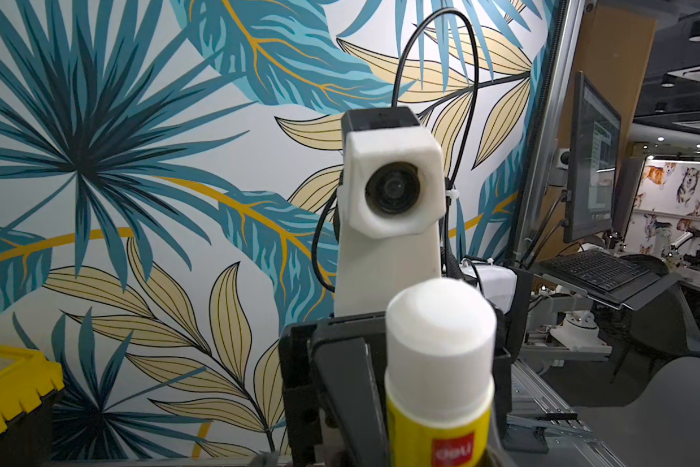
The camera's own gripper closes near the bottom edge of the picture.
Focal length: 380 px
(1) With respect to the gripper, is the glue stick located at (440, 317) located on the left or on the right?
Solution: Right
